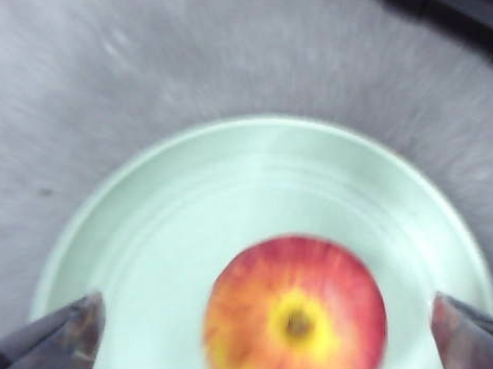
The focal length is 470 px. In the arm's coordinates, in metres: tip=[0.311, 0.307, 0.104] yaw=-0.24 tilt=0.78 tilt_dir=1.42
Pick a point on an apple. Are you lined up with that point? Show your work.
Apple: pixel (294, 325)
Where the gripper would land if lowered vertically: (276, 320)
Error right in the picture ≈ 0.007 m
Error up in the picture ≈ -0.001 m
Picture right, in the arm's axes = (cos(yaw), sin(yaw)) = (cos(-0.24), sin(-0.24)) = (0.971, -0.238)
Picture up, in the arm's axes = (-sin(yaw), cos(yaw)) = (0.238, 0.971)
Move = error right × picture right + error up × picture up = 0.007 × (0.971, -0.238) + (-0.001) × (0.238, 0.971) = (0.007, -0.003) m
Target = tip + move = (0.311, 0.307) + (0.007, -0.003) = (0.318, 0.304) m
Length of the move = √(0.007² + (-0.003)²) = 0.008 m
Lined up (within 0.02 m)? 0.008 < 0.02, so yes
